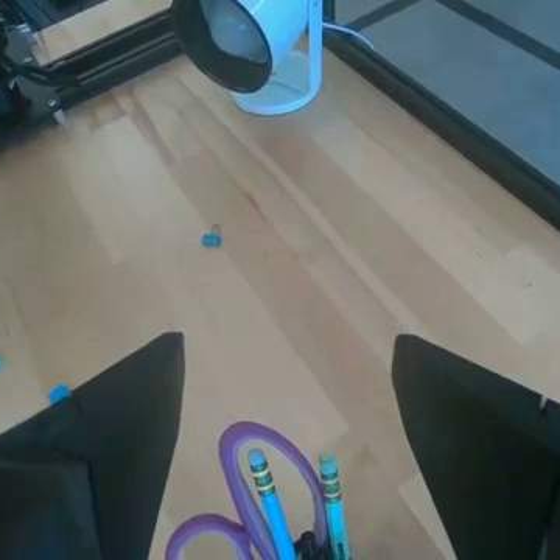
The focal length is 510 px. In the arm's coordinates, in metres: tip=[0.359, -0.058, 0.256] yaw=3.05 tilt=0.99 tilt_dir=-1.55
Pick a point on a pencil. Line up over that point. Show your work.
Pencil: at (257, 459)
Spot straight below the gripper: (326, 499)
Offset right in the image: about -0.026 m
Offset up in the image: about 0.013 m
Image right, in the arm's axes = (cos(yaw), sin(yaw)) = (cos(3.05), sin(3.05)) = (-0.996, 0.091)
Image up, in the arm's axes = (-sin(yaw), cos(yaw)) = (-0.091, -0.996)
Move = offset right * image right + offset up * image up = -0.026 * (-0.996, 0.091) + 0.013 * (-0.091, -0.996) = (0.025, -0.015) m
Target = tip + move = (0.359, -0.058) + (0.025, -0.015) = (0.384, -0.073) m
Distance to move = sqrt(0.025^2 + (-0.015)^2) = 0.029 m
Lined up before moving (within 0.02 m)? 0.029 >= 0.02, so no
